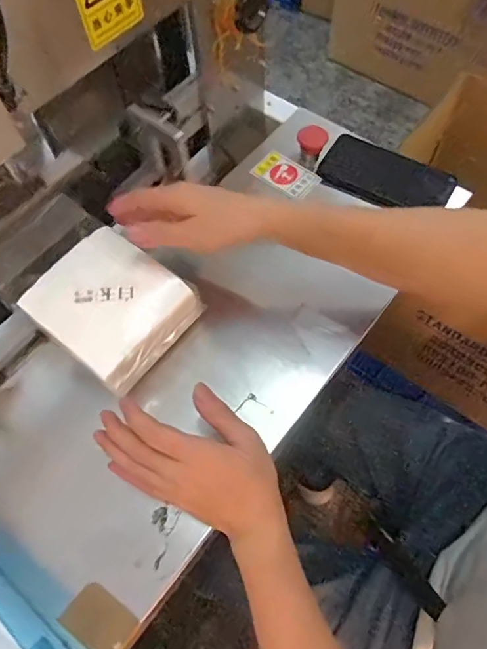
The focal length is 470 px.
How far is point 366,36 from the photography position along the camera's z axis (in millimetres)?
1727

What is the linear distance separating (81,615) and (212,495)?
143mm

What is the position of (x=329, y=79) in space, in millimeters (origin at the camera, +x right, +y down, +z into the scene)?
(314, -901, 1729)

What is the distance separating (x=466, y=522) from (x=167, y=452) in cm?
39.5

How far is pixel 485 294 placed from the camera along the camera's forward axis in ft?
1.316

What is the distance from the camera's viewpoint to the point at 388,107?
1.799 metres

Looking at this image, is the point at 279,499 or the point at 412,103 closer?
the point at 279,499

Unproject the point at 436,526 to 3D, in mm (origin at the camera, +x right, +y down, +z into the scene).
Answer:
(232, 242, 571)

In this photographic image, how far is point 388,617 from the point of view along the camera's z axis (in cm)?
52.7

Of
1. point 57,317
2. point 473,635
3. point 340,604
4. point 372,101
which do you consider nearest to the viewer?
point 473,635

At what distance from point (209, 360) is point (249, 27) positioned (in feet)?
1.119

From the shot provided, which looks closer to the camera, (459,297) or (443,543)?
(459,297)

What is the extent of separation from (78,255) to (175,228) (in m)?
0.109

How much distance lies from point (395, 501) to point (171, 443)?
353 mm

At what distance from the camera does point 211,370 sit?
47.9 centimetres

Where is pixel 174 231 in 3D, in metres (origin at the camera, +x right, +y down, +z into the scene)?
(-0.061, -0.081, 0.413)

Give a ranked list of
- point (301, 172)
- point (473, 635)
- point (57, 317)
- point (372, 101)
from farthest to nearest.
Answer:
point (372, 101), point (301, 172), point (57, 317), point (473, 635)

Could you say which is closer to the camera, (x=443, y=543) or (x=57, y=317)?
(x=57, y=317)

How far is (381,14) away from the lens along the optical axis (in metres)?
1.620

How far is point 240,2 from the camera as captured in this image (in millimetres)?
454

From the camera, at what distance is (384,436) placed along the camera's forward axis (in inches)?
25.12

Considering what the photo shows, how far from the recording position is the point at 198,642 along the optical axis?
751 mm

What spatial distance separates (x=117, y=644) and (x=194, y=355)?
0.252 meters
